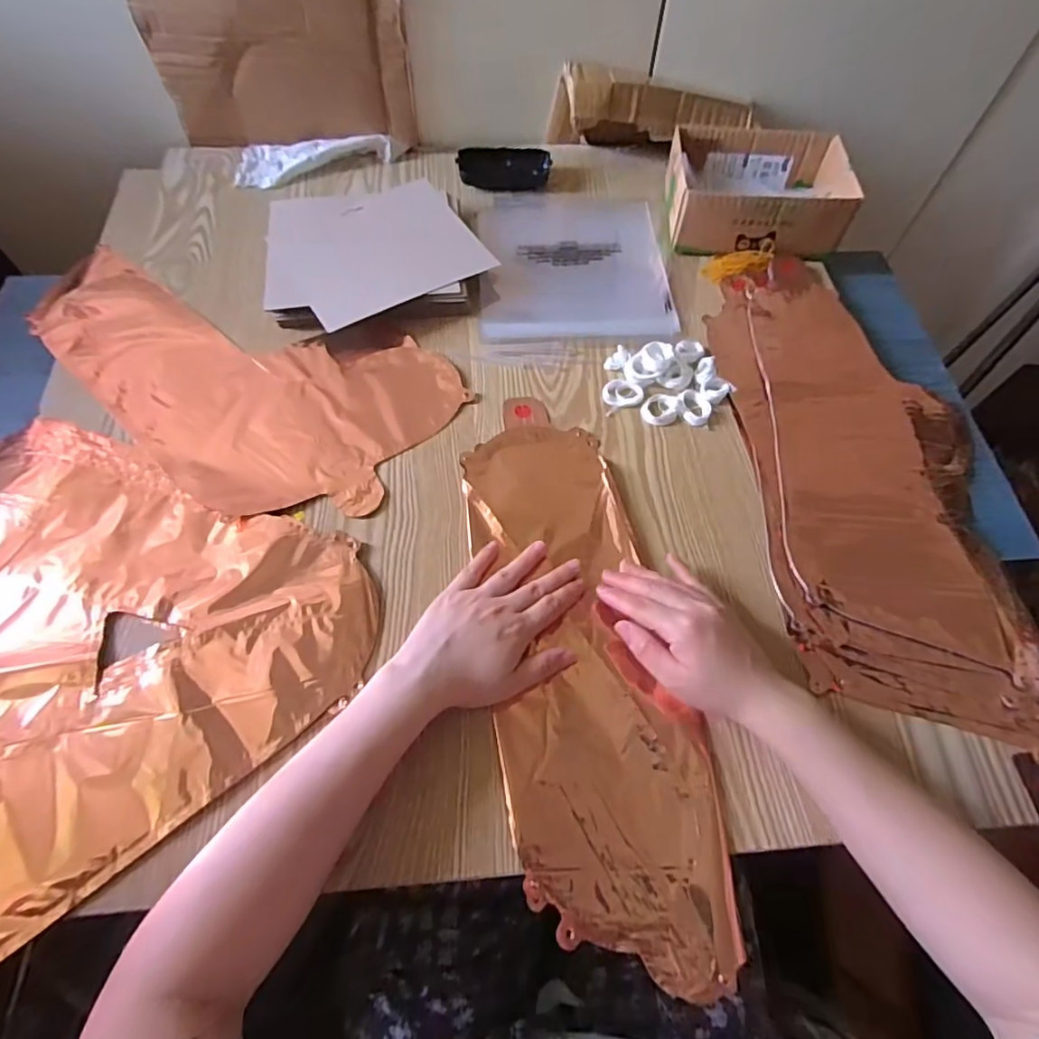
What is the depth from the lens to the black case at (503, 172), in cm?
68.3
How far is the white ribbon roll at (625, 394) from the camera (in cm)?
53.6
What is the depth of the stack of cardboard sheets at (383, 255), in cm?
59.1
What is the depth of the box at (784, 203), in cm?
63.0
